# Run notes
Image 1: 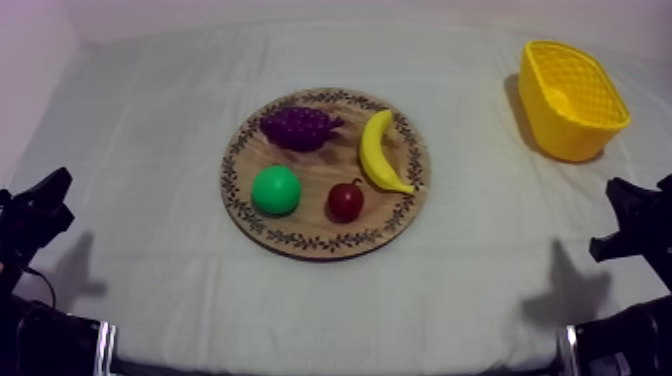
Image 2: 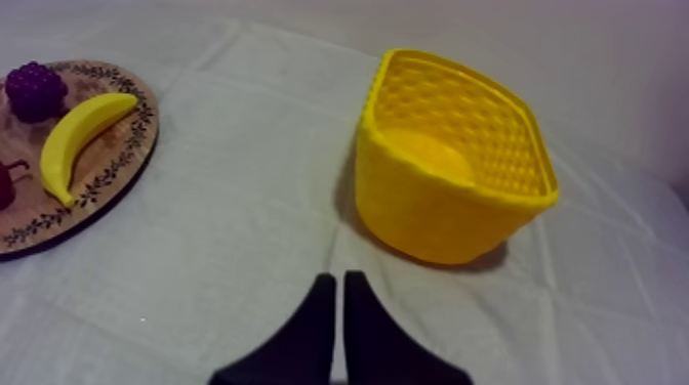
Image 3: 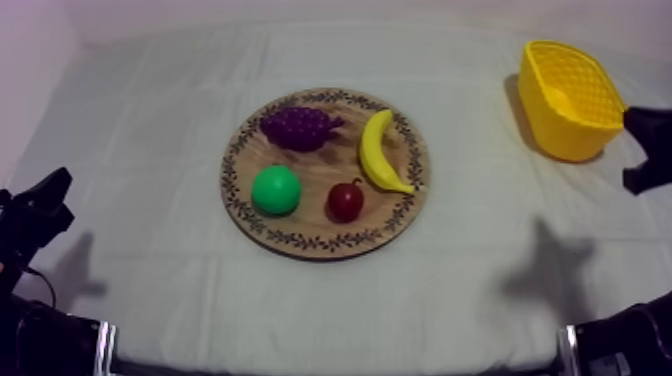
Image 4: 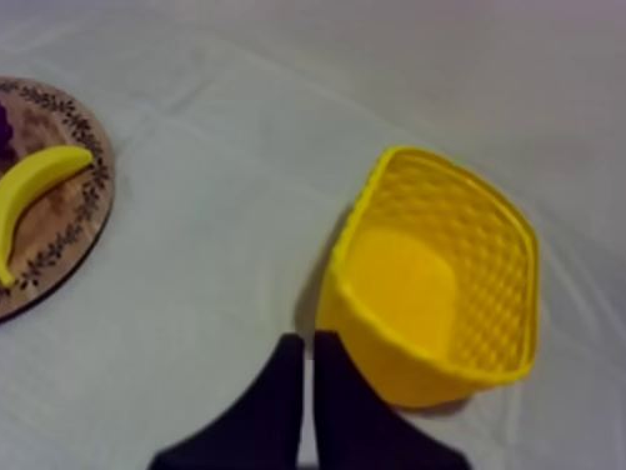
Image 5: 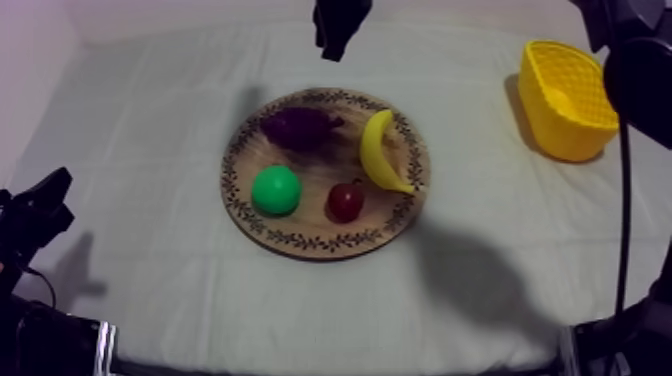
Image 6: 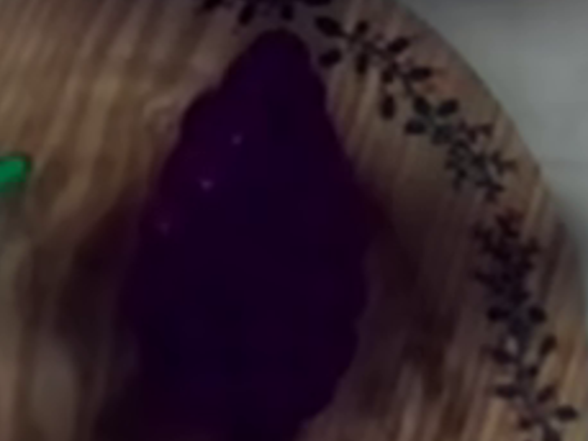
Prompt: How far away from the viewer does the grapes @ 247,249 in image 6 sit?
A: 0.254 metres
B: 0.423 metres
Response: A

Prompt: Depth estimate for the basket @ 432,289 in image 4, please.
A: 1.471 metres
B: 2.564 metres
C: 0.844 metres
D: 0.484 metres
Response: D

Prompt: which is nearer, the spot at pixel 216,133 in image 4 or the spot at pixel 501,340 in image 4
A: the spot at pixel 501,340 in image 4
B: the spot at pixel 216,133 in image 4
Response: A

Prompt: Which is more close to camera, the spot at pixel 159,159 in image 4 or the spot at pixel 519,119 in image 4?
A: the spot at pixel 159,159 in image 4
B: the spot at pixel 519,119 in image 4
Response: A

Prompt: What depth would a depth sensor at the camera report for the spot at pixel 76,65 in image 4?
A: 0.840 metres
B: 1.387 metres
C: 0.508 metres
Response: C

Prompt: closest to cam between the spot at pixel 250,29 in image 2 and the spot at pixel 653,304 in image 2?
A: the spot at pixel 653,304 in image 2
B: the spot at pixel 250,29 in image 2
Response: A

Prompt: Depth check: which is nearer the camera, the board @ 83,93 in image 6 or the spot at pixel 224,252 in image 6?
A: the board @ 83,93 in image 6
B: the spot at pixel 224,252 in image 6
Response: B

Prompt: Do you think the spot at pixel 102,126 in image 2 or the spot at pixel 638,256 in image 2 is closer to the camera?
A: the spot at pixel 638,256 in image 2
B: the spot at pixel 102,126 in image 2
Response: B

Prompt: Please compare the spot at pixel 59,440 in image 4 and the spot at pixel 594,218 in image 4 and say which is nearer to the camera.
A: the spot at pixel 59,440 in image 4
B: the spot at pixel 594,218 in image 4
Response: A

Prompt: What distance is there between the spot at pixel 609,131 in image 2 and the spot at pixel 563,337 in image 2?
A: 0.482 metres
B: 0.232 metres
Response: A

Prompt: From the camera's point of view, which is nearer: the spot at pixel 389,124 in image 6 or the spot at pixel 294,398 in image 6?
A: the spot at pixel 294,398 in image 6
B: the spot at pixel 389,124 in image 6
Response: A

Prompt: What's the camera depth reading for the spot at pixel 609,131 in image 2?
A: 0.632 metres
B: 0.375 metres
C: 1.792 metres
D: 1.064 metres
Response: A

